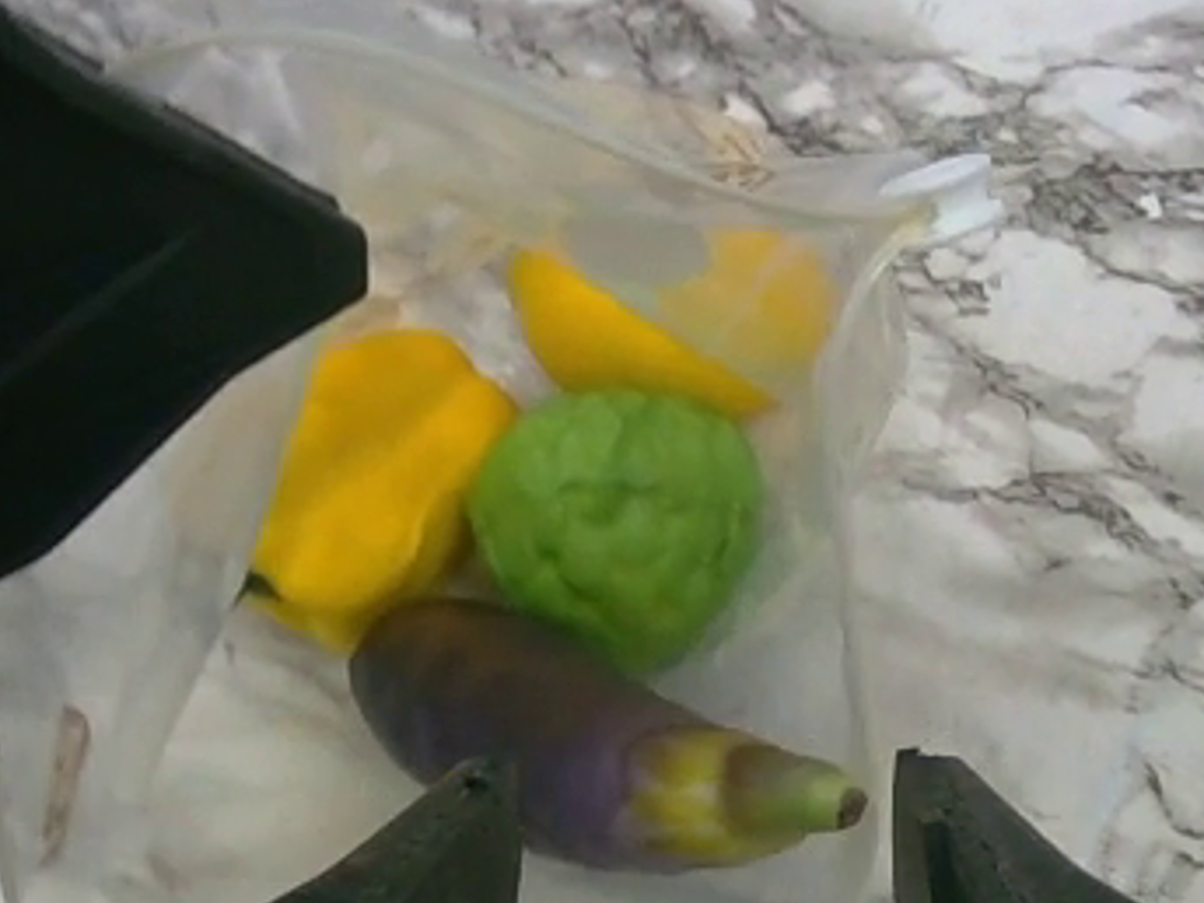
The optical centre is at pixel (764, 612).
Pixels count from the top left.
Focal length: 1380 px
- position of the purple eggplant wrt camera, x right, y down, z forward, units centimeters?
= (-2.1, 2.8, 22.1)
